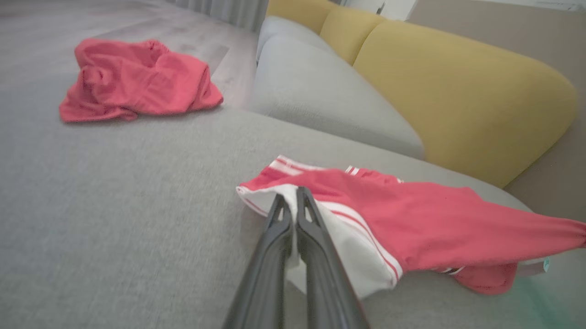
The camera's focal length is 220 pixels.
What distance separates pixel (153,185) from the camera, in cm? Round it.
Approximately 20cm
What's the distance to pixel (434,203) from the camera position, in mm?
Approximately 268mm
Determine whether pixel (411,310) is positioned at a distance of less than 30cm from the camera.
Yes
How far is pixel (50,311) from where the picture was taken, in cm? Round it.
Approximately 12cm
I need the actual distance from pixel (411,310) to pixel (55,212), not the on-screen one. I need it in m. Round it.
Approximately 0.29m
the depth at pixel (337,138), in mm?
Approximately 418mm
